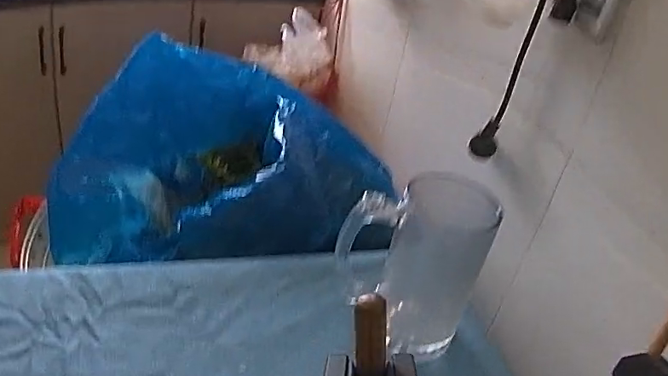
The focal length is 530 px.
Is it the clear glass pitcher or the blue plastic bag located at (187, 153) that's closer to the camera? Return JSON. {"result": "clear glass pitcher"}
